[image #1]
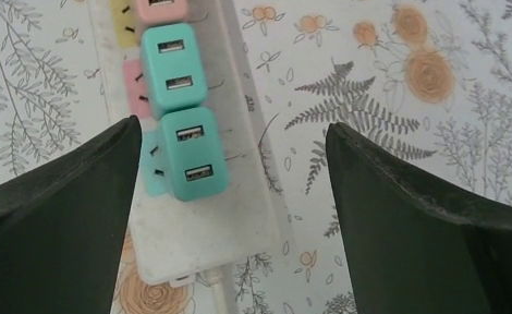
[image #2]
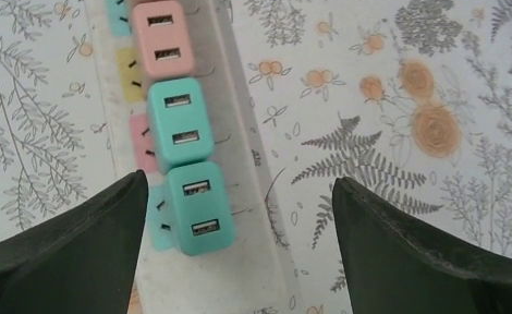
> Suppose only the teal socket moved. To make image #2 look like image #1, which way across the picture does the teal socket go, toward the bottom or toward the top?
toward the top
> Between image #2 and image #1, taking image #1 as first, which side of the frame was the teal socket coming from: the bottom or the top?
the top
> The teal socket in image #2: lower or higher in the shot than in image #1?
lower
